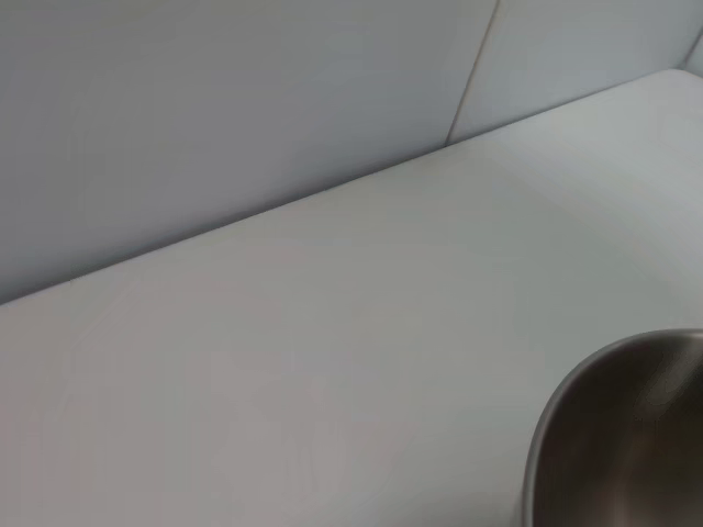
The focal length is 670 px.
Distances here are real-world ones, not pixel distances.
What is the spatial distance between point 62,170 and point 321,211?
158mm

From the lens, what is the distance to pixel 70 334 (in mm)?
309

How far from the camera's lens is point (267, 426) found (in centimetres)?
29.4

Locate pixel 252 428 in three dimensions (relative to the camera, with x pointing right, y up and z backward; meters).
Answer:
(-0.040, -0.071, -0.291)

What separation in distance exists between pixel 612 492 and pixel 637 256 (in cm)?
21.7

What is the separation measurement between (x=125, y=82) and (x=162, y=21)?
31 mm

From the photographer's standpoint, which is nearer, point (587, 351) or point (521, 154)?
point (587, 351)

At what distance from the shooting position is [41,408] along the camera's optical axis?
279 millimetres

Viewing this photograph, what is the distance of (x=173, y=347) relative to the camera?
31.5cm

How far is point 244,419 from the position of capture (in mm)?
294

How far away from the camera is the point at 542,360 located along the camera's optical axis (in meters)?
0.36

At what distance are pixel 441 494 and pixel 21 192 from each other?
22.5 centimetres

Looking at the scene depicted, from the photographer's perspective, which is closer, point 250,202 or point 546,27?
point 250,202

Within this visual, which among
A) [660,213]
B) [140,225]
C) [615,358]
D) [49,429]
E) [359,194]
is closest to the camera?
[615,358]

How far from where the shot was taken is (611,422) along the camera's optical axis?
0.26 m

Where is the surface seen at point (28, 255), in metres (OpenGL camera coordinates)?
(-0.150, 0.005, -0.321)

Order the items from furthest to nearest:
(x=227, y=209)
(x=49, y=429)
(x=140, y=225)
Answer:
1. (x=227, y=209)
2. (x=140, y=225)
3. (x=49, y=429)

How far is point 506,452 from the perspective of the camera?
30.9cm

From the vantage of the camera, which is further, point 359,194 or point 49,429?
point 359,194

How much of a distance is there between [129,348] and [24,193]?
8.3 centimetres

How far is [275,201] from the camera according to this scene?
1.373 ft

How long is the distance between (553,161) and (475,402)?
26.1 centimetres

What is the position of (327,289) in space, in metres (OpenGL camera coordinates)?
(-0.009, -0.013, -0.365)
